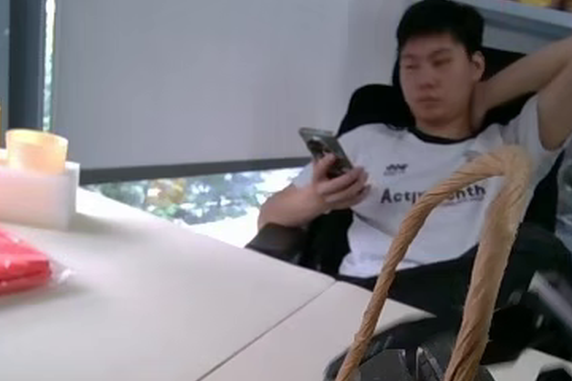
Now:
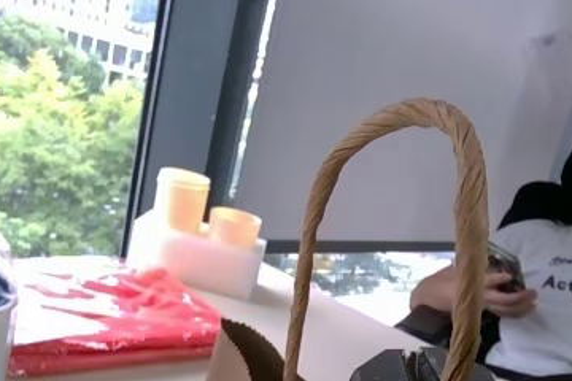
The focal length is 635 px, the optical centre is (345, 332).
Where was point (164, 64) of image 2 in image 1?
out of view
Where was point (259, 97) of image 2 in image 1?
[59, 7]
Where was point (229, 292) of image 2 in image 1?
[43, 223]
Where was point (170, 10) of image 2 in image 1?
out of view
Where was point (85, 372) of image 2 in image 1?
out of view
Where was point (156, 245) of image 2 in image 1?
out of view
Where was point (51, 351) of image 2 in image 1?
out of view
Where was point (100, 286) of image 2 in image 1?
out of view
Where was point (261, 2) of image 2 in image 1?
out of view
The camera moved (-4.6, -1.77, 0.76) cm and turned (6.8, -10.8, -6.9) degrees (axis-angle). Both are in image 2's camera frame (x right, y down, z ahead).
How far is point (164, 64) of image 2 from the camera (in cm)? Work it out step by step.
Match in image 1: out of view, so can't triangulate
Estimated depth ≈ 103.2 cm
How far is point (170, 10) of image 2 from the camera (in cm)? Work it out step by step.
Match in image 1: out of view, so can't triangulate
Estimated depth ≈ 100.9 cm
